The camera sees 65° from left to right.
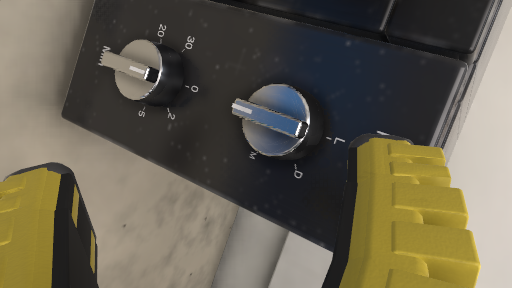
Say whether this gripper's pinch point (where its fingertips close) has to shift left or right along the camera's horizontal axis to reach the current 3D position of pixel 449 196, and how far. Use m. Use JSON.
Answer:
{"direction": "right", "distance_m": 0.053}

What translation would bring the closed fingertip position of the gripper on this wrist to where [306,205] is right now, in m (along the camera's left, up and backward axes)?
(-0.038, -0.014, -0.098)

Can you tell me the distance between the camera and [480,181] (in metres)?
0.542

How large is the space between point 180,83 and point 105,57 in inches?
1.82

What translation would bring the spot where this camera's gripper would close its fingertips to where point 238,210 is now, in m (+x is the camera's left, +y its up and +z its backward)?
(0.018, -0.092, -0.554)

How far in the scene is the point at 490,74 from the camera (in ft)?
1.785

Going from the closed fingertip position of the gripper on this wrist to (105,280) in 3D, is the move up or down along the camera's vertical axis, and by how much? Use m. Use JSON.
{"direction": "down", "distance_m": 0.132}

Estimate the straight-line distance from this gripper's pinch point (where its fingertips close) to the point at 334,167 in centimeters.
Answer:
10.6

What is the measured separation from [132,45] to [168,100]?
3.9 cm

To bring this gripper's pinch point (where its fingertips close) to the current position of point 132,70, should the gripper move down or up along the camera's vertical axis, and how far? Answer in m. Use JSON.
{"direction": "up", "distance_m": 0.061}

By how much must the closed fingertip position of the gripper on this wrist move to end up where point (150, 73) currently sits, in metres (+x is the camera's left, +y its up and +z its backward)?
(0.048, 0.058, -0.112)

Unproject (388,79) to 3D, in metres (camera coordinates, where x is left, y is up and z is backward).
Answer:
(-0.066, 0.032, -0.199)

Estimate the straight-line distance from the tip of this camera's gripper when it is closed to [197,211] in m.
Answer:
0.456

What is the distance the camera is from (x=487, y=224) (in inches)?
21.08

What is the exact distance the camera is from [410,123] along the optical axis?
19.4 centimetres

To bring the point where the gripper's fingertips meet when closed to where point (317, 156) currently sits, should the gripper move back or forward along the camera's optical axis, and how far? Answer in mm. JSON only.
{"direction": "forward", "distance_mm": 97}

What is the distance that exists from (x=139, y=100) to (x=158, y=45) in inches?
1.39

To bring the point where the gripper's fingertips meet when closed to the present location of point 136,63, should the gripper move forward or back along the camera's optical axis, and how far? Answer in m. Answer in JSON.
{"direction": "forward", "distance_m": 0.113}

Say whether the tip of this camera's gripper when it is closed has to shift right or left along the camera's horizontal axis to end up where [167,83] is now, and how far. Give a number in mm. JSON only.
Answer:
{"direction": "left", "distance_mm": 42}

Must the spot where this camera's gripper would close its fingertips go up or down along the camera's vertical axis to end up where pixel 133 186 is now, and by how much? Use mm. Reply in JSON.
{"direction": "down", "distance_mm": 27}
